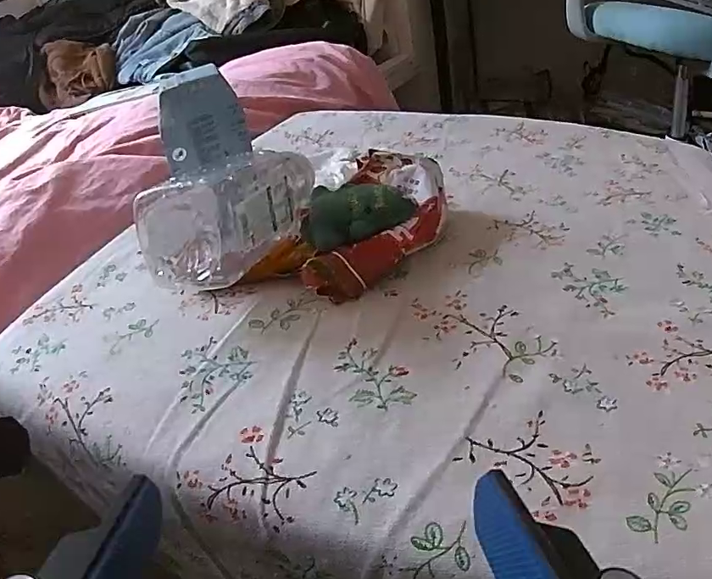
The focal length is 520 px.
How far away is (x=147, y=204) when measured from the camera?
0.26 metres

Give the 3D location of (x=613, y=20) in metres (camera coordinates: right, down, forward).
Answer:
(0.443, -0.470, 0.732)

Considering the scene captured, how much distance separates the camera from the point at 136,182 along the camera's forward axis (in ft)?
1.53

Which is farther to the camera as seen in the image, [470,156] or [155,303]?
[470,156]

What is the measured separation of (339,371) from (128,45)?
1139 mm

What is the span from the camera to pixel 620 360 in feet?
0.74

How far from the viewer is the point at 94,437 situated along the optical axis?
0.22 meters

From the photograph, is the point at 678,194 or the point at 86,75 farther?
the point at 86,75

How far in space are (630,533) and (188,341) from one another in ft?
0.77

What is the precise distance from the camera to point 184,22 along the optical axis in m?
0.99

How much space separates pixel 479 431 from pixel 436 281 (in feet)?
0.38

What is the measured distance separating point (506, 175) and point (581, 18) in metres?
0.61

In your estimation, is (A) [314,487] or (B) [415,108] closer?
(A) [314,487]

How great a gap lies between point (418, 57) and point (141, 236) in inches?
42.56

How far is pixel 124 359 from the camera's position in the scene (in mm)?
266

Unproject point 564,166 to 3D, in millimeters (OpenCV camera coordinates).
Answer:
(184, -112, 428)

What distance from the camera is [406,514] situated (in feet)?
0.57

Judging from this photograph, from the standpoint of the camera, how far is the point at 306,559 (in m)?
0.18

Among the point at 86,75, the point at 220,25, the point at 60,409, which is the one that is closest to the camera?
the point at 60,409

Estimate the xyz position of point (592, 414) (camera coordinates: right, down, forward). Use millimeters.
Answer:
(101, 50, 201)

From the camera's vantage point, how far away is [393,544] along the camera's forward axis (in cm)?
16.5

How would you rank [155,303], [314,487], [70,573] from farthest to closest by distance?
1. [155,303]
2. [314,487]
3. [70,573]

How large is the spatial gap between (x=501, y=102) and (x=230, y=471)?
1437 mm
